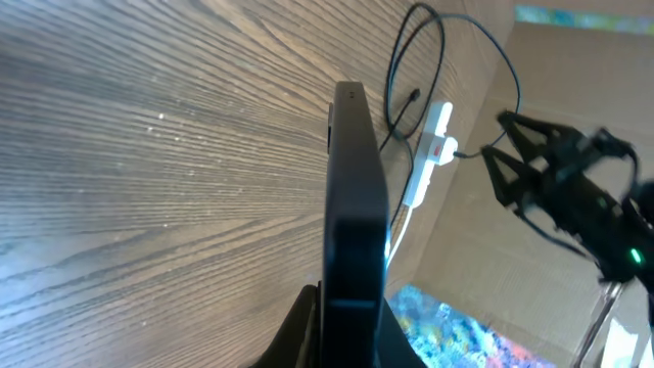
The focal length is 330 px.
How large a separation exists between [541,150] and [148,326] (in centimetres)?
41.6

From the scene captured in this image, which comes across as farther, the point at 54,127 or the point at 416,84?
the point at 416,84

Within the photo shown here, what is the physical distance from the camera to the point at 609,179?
2.579ft

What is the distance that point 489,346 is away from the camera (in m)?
0.924

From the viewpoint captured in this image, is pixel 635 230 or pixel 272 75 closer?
pixel 272 75

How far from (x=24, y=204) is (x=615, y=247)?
1.570 feet

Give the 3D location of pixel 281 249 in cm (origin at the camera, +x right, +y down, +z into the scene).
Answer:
(-5.2, 7.3, 37.4)

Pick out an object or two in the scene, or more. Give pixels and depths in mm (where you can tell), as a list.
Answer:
- phone (353,204): 54 mm
- socket (431,153): 593 mm
- thick white cord (404,228)

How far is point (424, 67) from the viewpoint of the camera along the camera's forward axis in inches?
20.06

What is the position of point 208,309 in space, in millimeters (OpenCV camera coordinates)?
(-112, 118, 312)

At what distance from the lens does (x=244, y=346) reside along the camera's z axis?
0.386m

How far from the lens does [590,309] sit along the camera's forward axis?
31.77 inches

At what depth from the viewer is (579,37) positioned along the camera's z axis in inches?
32.29

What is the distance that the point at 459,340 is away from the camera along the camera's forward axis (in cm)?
96.7

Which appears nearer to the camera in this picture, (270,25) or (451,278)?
(270,25)

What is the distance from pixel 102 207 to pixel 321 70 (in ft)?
0.703

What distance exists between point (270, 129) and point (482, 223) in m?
0.822

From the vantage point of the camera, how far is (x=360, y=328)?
0.058 metres
